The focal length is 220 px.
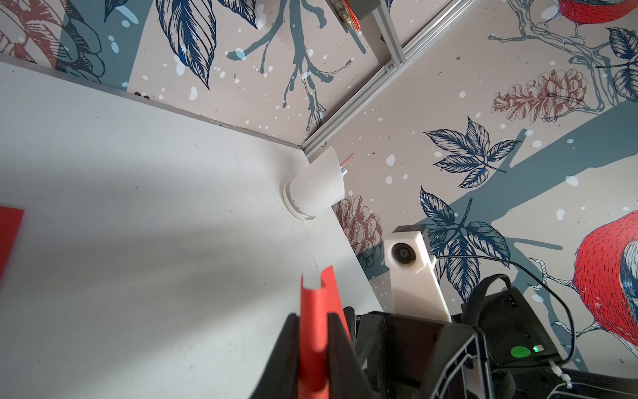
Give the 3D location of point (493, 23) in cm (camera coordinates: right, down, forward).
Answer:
(47.8, -42.9, 59.7)

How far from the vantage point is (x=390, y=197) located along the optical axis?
29.18 inches

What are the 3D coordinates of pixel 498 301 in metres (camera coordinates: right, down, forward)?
(0.193, 0.104, 0.234)

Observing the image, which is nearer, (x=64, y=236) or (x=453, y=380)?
(x=453, y=380)

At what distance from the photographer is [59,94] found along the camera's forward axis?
0.307 m

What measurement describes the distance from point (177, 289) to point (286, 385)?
0.298 meters

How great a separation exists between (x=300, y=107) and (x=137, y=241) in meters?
0.586

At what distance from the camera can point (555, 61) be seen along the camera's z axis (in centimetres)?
53.3

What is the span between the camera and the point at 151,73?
42.5 cm

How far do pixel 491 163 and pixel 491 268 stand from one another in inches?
10.38

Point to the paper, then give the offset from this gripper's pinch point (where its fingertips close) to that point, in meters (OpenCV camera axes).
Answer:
(312, 328), offset (-0.001, -0.008, -0.019)

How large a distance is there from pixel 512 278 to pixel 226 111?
33.28 inches

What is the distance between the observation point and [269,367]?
2.60 inches

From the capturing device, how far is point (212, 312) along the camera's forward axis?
312 mm

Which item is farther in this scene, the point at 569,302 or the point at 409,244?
the point at 569,302

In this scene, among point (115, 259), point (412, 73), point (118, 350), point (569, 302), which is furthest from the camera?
point (412, 73)

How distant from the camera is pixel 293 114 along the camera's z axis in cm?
74.9

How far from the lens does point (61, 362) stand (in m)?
0.197
